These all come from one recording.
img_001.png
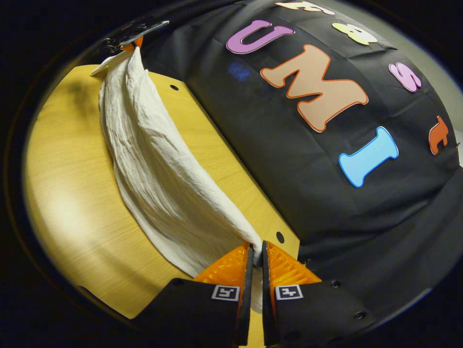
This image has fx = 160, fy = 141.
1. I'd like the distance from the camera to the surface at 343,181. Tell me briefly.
0.510 m, roughly.
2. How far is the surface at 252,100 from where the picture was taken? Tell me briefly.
I'd say 0.583 m.
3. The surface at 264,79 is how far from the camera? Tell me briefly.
I'd say 0.512 m.
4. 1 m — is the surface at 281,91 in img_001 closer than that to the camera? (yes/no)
Yes
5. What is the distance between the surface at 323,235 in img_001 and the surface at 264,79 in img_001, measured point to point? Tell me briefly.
About 0.847 m.
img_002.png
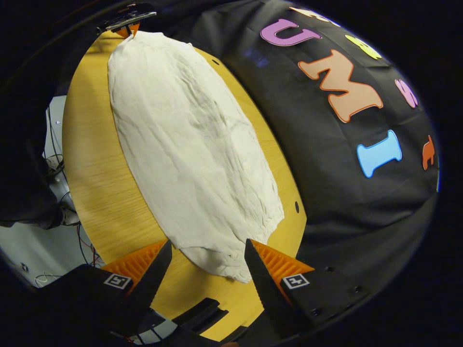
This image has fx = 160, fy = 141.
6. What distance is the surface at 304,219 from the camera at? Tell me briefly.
The depth is 0.708 m.
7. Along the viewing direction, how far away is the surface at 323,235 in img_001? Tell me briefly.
Somewhere near 0.595 m.
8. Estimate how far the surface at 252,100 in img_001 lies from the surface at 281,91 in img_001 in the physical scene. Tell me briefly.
Looks like 0.130 m.
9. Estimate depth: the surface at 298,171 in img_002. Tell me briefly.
It's roughly 0.748 m from the lens.
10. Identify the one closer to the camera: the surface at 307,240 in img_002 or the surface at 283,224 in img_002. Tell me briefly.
It's the surface at 283,224 in img_002.
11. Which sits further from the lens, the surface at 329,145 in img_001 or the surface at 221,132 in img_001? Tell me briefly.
The surface at 221,132 in img_001 sits farther back.
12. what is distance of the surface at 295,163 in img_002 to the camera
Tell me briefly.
About 0.748 m from the camera.
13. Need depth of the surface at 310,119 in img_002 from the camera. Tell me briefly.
Roughly 0.639 m.
